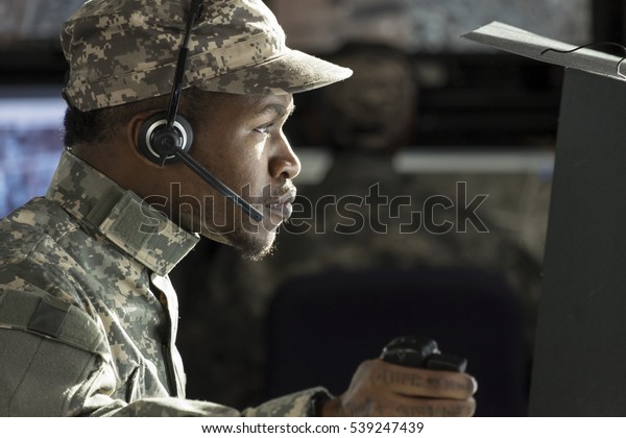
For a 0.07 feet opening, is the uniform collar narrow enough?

no

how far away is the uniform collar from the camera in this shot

5.4 feet

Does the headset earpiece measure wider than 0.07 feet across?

yes

